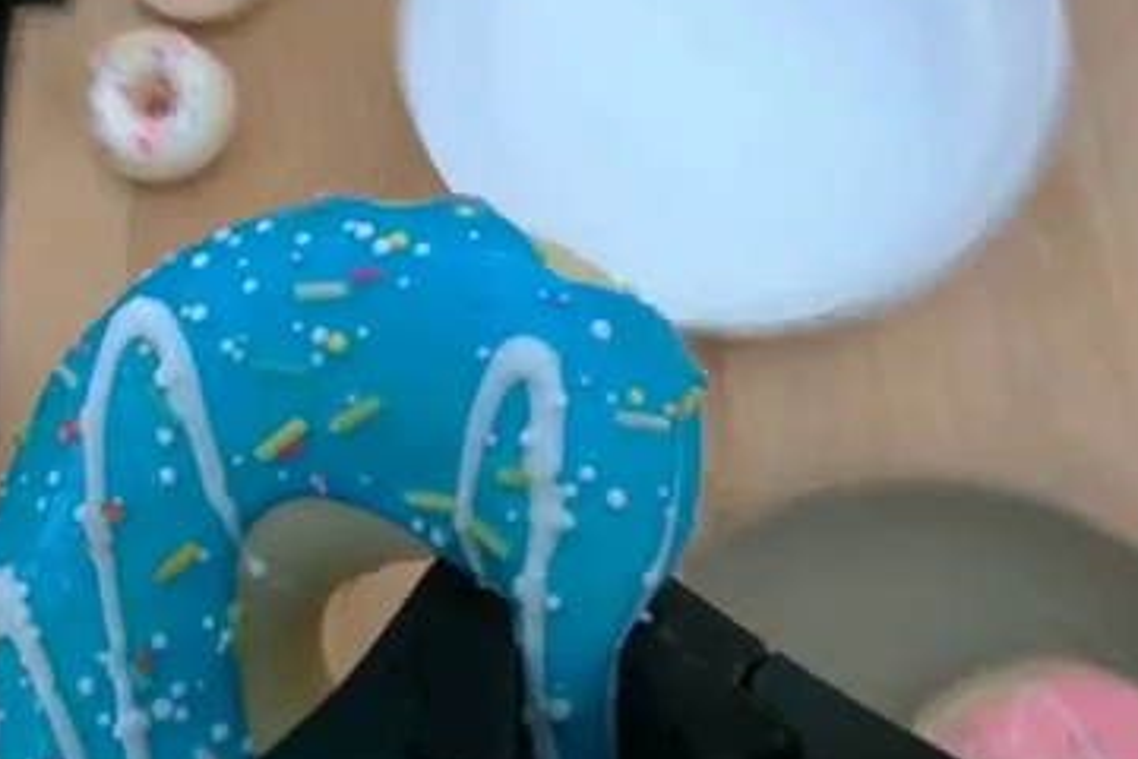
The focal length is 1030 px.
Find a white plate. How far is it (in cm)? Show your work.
Location: (734, 36)
Edge pixels: (403, 72), (1063, 72)
Apparent size = 1063 - 403 = 660 px
Actual size ≈ 18.8 cm
Depth = focal length × actual size / apparent size = 1030 × 18.8 / 660 = 29.3 cm
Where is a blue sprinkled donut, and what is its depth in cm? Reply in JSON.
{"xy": [377, 362], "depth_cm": 8.7}
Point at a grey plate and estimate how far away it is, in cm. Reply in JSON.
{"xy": [918, 586], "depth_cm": 27.3}
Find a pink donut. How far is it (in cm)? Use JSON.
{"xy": [1044, 719], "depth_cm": 24.0}
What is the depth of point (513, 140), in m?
0.308
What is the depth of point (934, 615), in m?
0.271
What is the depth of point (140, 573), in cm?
9.3
